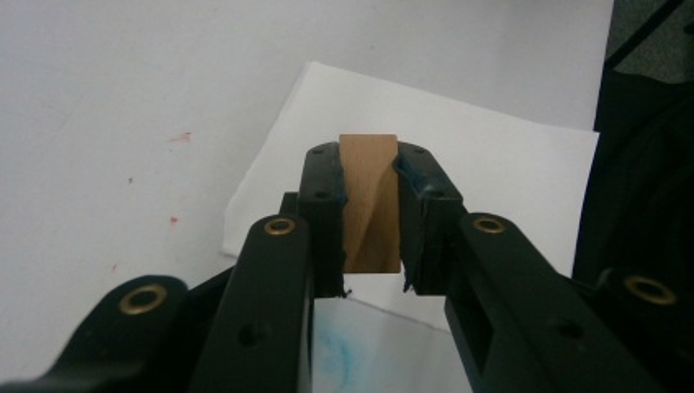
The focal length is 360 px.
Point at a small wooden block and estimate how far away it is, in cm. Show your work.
Position in the image: (370, 200)
Edge pixels: (368, 134), (370, 272)
Apparent size = √((370 − 368)² + (272 − 134)²) = 138 px
Actual size ≈ 3.9 cm
Distance from the camera = focal length × actual size ÷ apparent size = 360 × 3.9 ÷ 138 = 10.2 cm
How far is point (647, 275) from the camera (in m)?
0.066
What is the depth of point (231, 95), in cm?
18.7
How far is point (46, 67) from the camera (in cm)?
19.6
